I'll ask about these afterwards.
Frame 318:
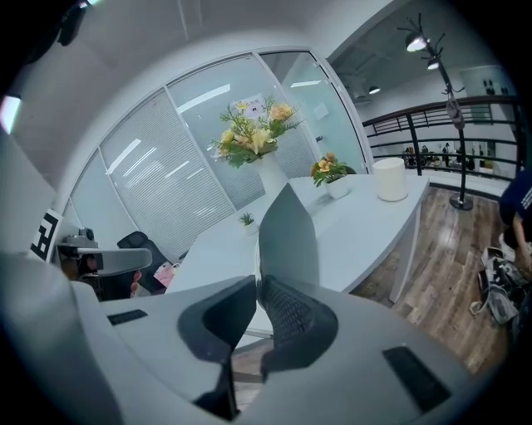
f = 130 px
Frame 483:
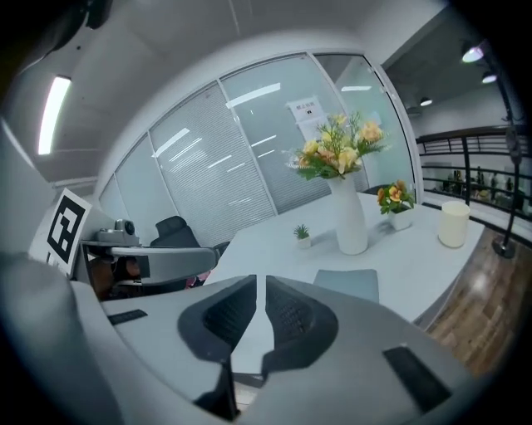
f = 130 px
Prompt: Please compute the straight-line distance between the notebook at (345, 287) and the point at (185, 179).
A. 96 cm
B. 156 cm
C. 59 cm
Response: B

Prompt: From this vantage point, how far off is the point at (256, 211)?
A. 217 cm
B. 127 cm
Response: B

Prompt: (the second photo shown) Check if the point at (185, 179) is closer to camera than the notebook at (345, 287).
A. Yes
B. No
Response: B

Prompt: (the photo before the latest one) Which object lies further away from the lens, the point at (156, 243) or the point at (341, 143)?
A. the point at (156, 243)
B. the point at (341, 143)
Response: B

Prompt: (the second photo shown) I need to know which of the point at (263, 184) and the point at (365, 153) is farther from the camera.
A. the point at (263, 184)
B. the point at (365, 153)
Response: A

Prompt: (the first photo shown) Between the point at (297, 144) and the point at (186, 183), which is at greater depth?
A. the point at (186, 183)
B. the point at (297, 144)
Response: B

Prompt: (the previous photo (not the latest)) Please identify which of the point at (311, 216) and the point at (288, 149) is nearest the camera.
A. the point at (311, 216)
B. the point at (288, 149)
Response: A

